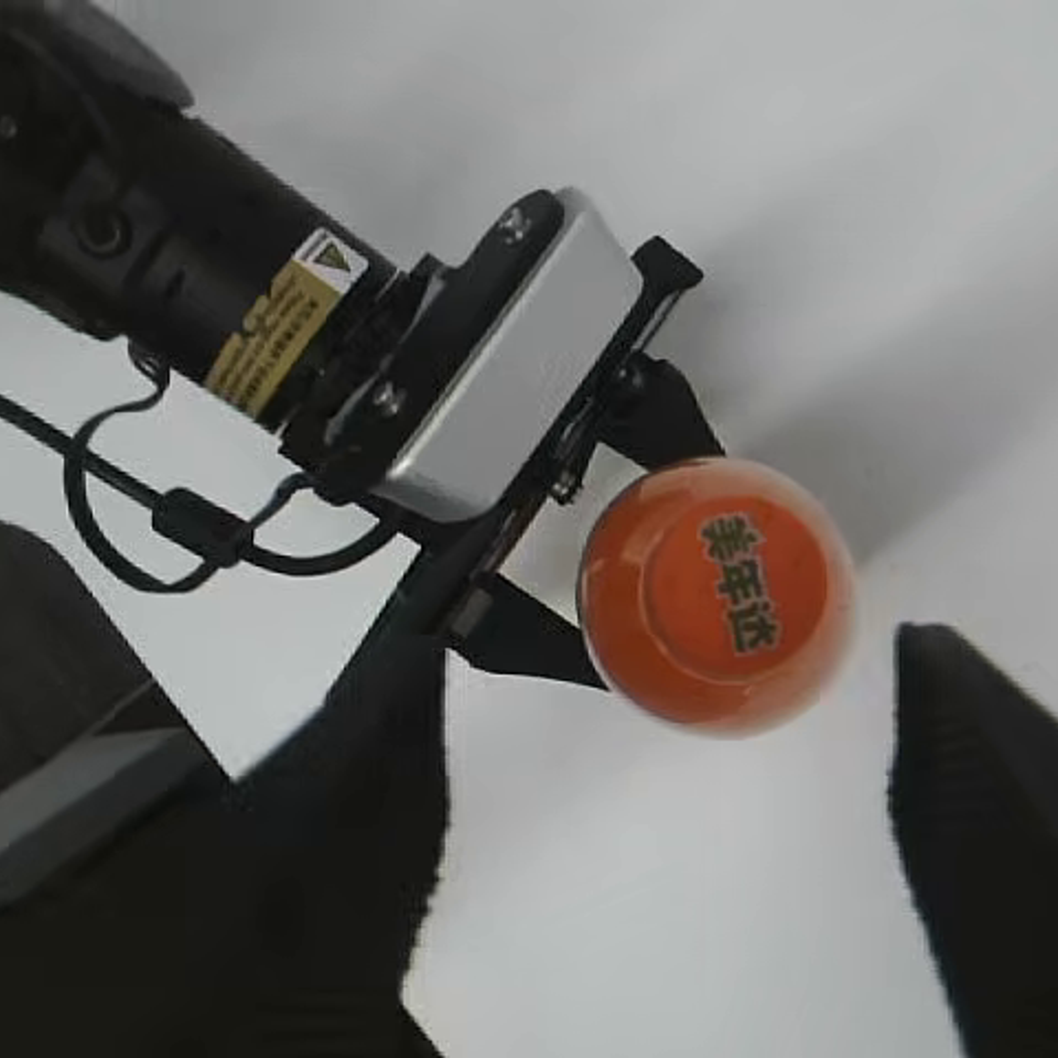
Input: Okay, the orange cap at (715, 571) versus the label at (254, 362): which one's closer to the camera?
Output: The orange cap.
Input: Please, the length of the label at (254, 362)? Answer in inches.
Output: Roughly 2.0 inches.
